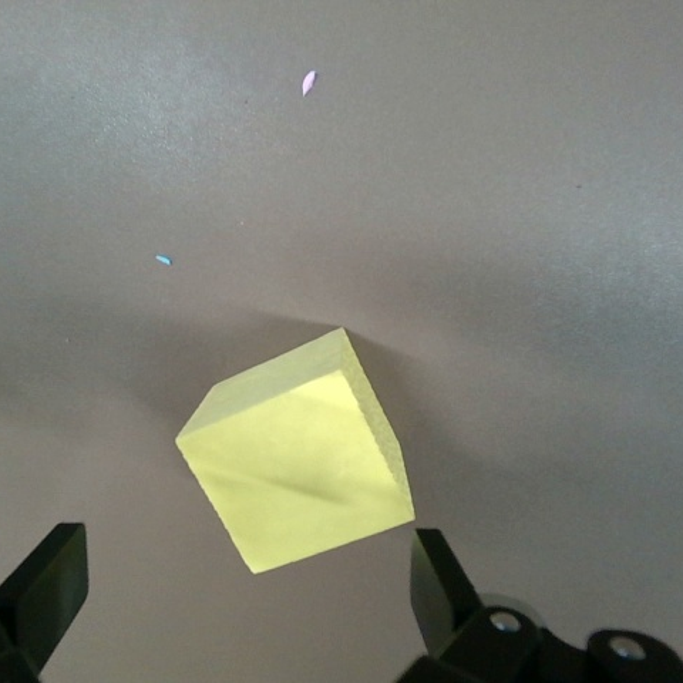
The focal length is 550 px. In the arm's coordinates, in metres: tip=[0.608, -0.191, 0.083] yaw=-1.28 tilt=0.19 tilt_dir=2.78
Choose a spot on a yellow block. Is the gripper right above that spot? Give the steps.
Yellow block: at (298, 448)
Where the gripper would land: (265, 504)
Offset right in the image ≈ 0.012 m
Offset up in the image ≈ 0.022 m
Image right, in the arm's axes = (cos(yaw), sin(yaw)) = (cos(-1.28), sin(-1.28)) = (0.287, -0.958)
Image up, in the arm's axes = (-sin(yaw), cos(yaw)) = (0.958, 0.287)
Move = offset right × image right + offset up × image up = 0.012 × (0.287, -0.958) + 0.022 × (0.958, 0.287) = (0.025, -0.005) m
Goal = tip + move = (0.608, -0.191) + (0.025, -0.005) = (0.633, -0.196) m
Length of the move = √(0.025² + (-0.005)²) = 0.025 m
Lined up (within 0.02 m)? 0.025 ≥ 0.02, so no
